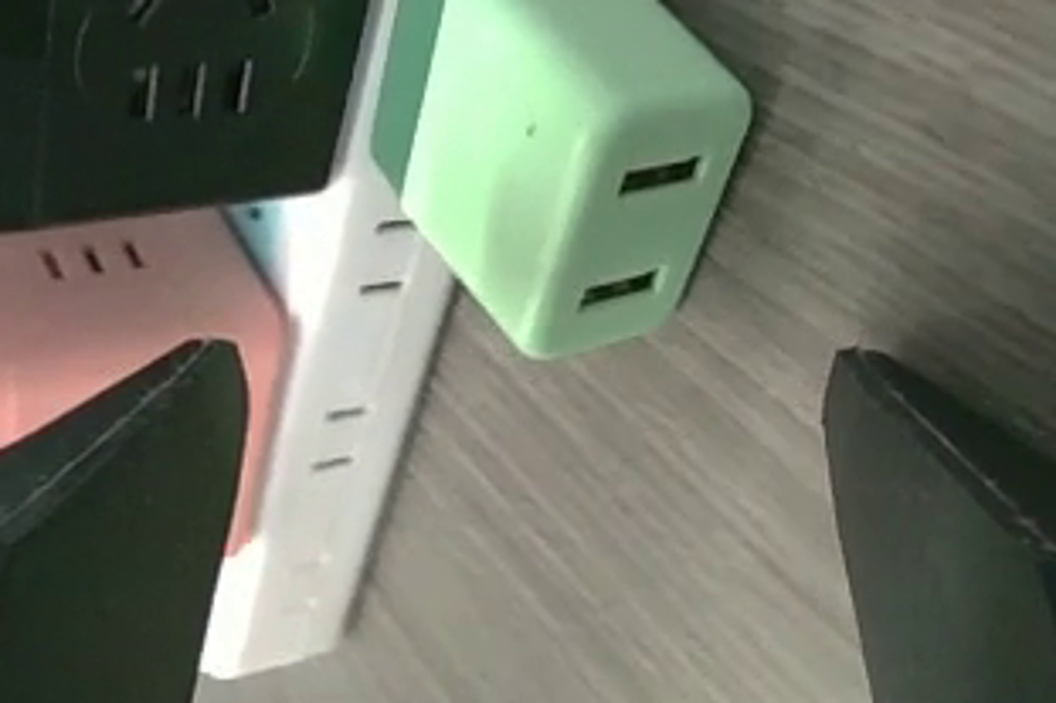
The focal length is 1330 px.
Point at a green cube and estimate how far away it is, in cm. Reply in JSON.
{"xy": [555, 134], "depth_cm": 15.1}
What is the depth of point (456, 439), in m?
0.23
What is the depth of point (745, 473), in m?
0.17
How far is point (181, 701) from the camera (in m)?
0.13
